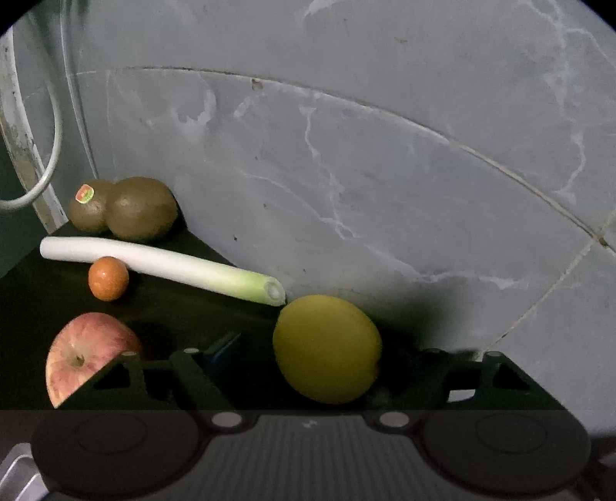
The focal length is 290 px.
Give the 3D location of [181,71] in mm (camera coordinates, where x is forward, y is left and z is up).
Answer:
(125, 77, 113)

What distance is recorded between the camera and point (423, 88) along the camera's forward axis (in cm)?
7.1

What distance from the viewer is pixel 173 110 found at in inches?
5.97

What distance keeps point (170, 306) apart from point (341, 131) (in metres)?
0.163

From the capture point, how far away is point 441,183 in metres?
0.089

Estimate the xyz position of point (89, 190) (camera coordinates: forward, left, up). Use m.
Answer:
(0.199, 0.206, 0.071)

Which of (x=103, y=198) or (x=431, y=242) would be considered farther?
(x=103, y=198)

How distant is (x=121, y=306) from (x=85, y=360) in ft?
0.287

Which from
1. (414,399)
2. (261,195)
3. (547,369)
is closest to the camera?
(414,399)

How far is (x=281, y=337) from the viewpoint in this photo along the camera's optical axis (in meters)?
0.135

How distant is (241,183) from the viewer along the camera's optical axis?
0.157 metres

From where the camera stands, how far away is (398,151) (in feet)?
0.300

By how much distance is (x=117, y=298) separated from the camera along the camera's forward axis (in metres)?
0.175

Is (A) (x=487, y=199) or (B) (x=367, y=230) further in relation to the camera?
(B) (x=367, y=230)

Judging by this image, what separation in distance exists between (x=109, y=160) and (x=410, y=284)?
0.406m

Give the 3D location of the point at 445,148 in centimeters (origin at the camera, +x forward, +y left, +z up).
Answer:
(8.0, -4.3, 3.8)

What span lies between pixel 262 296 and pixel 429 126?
14.3 centimetres

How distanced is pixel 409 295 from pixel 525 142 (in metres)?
0.086

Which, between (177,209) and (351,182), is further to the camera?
(177,209)

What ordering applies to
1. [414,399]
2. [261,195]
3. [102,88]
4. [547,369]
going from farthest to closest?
[102,88] → [261,195] → [547,369] → [414,399]

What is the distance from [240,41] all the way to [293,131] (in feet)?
0.167

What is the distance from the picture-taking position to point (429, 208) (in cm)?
9.8

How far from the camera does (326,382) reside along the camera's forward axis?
0.127 metres
